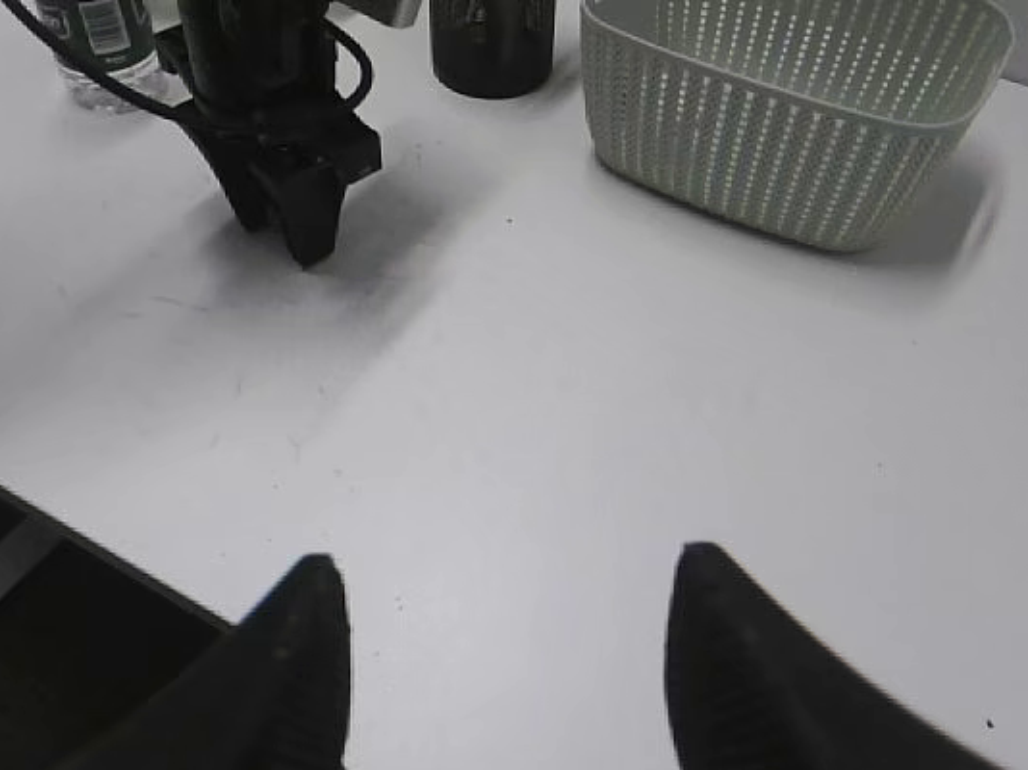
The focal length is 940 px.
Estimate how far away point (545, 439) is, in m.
0.417
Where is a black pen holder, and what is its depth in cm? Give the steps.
Position in the image: (489, 47)
Endpoints: (432, 50), (553, 50)
Size in the image = 553 − 432 = 121 px
Real size ≈ 7.4 cm
Depth = focal length × real size ÷ size in the image = 940 × 7.4 ÷ 121 = 57.5 cm
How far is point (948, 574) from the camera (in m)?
0.379
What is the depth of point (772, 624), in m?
0.097
